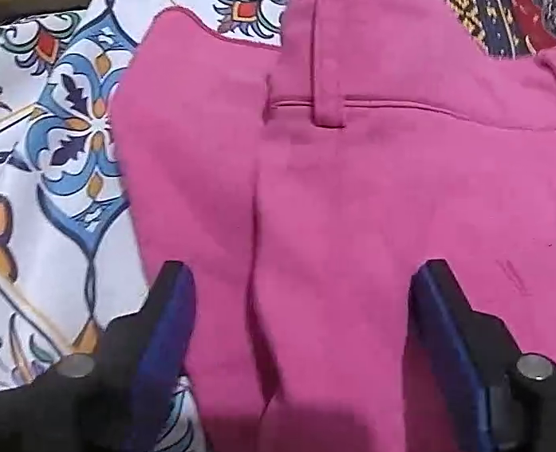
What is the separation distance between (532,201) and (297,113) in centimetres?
8.9

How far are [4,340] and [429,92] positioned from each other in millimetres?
167

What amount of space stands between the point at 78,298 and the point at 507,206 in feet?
0.477

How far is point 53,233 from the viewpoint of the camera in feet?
0.531

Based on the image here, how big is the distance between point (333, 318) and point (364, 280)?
13mm

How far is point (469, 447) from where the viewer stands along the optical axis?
0.239 ft

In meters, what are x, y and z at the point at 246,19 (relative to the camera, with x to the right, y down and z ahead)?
(-0.016, -0.102, 0.229)

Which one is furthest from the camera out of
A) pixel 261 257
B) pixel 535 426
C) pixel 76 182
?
pixel 76 182

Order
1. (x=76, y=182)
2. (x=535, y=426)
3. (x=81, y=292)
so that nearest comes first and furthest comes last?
(x=535, y=426) → (x=81, y=292) → (x=76, y=182)

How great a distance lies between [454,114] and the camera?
16.0 centimetres

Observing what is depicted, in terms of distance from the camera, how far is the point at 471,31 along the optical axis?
25.7 cm

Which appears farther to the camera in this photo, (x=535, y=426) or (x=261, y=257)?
(x=261, y=257)

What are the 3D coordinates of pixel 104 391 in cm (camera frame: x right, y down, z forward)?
(-2.9, 2.9, 7.7)

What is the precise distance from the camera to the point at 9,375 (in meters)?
0.139

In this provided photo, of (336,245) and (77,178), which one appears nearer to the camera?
(336,245)

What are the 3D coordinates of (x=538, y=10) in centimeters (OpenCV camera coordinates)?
(19.3, -15.4, 29.9)

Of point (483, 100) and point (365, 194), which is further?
point (483, 100)

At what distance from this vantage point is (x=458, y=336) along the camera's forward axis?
0.090 metres

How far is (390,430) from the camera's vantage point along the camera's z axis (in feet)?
0.343

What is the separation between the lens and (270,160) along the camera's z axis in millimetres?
139

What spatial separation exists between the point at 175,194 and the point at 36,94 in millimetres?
125

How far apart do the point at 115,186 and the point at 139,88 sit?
0.036m

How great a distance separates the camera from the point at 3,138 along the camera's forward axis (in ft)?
0.640
